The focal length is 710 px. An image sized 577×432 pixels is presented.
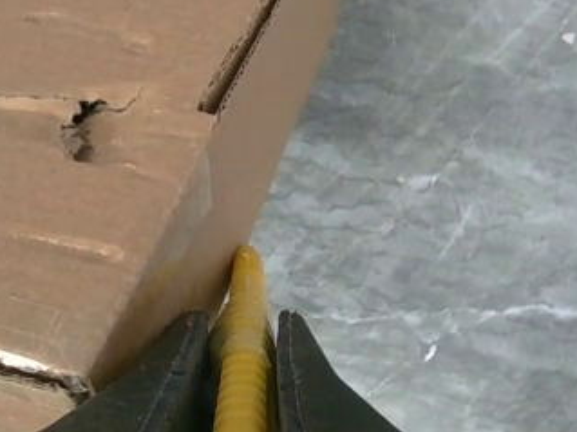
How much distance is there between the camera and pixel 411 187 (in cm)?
32.2

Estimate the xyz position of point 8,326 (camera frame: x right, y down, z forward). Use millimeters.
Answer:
(-44, 17, 109)

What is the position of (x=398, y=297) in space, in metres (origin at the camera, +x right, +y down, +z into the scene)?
(0.052, 0.038, 0.335)

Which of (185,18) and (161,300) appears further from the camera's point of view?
(185,18)

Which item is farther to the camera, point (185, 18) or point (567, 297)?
point (567, 297)

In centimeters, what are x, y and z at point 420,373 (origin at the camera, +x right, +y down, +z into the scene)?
(6.4, 7.7, 34.6)

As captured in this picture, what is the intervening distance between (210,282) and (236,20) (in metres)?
0.060

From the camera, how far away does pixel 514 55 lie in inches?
12.05

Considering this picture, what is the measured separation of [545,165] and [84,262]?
0.251m

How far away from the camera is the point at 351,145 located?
318 millimetres

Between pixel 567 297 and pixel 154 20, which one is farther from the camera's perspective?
pixel 567 297

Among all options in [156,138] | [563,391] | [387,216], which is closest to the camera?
[156,138]

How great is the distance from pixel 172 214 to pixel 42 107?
3.7cm

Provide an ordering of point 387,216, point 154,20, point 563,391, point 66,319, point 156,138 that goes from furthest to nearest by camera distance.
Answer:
point 563,391 > point 387,216 > point 154,20 > point 156,138 > point 66,319

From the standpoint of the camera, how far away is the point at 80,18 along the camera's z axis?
15.8 centimetres

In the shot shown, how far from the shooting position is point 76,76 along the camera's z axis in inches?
5.75

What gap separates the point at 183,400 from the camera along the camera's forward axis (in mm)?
99

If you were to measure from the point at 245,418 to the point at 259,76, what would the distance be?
9.0 cm

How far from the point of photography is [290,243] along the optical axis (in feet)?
1.082

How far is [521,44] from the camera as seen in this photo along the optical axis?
0.305m

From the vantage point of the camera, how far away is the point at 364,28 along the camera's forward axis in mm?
304

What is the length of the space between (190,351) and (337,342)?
232 mm
